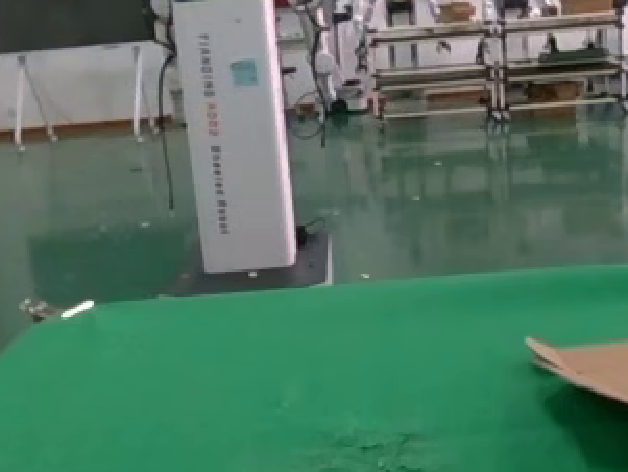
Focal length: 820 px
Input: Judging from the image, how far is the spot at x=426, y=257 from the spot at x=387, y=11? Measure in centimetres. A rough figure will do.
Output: 318 cm
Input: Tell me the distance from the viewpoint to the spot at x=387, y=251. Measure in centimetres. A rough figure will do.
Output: 341 cm
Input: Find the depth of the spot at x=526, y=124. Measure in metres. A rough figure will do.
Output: 5.44 m
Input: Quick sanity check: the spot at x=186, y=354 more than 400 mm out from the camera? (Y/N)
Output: Y
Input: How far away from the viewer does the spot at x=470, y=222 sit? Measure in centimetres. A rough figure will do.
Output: 367 cm
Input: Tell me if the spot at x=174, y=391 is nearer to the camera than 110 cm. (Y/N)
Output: Y
